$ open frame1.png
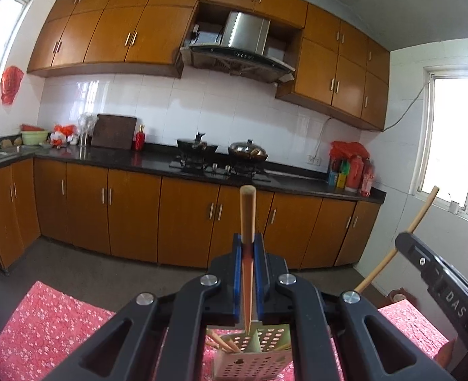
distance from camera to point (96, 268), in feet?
It's 4.0 ft away.
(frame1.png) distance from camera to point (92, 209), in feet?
Somewhere near 4.0 ft.
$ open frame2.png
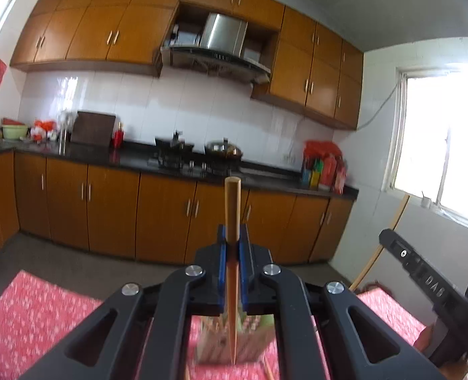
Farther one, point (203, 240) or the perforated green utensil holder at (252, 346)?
Point (203, 240) is farther.
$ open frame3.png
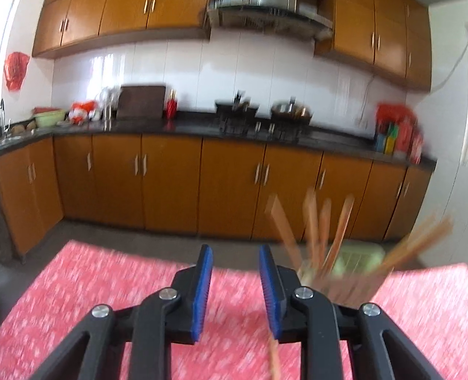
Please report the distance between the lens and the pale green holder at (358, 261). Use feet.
It's 1.0 ft away.
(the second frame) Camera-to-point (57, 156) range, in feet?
Estimated at 3.3 ft.
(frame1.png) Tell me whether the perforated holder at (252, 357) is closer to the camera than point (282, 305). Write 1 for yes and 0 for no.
0
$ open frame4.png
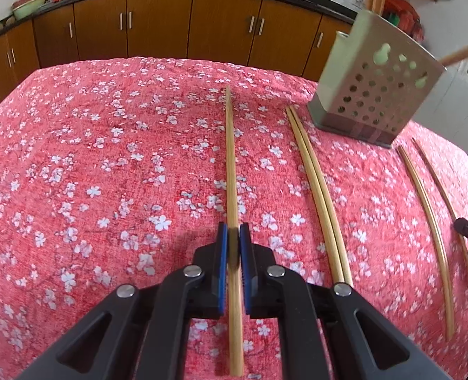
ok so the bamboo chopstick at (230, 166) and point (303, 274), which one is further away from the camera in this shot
That would be the bamboo chopstick at (230, 166).
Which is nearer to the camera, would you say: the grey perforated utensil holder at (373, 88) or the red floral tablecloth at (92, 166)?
The red floral tablecloth, it seems.
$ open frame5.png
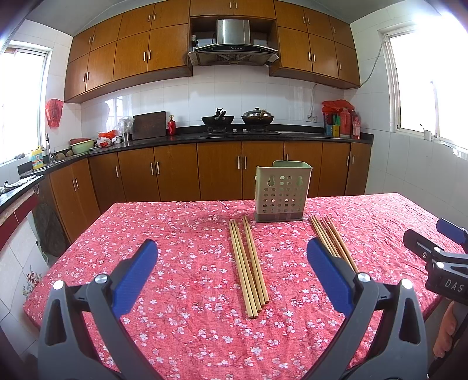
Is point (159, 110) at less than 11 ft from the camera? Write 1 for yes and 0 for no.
1
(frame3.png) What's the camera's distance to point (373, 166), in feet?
Roughly 4.6 ft.
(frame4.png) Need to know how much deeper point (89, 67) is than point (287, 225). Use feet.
Looks like 0.3 ft.
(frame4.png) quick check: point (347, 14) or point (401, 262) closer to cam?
It's point (401, 262).
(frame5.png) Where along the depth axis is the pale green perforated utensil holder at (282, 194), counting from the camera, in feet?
1.4 ft.
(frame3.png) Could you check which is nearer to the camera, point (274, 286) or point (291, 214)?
I'd say point (274, 286).
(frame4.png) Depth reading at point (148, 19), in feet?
Somewhere near 2.8 ft.
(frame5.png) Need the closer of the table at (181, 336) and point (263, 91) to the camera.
The table at (181, 336) is nearer.
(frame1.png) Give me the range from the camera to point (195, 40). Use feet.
About 4.9 ft from the camera.
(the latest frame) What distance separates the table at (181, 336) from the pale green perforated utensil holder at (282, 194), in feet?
Straight line: 1.2 ft.
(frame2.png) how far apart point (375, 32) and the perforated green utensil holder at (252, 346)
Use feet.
Around 8.3 ft.
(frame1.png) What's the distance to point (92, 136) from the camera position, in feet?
About 5.0 ft.
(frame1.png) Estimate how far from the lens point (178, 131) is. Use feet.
Looks like 5.7 ft.
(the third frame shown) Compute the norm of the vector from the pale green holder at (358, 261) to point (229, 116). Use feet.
Close to 4.4 ft.
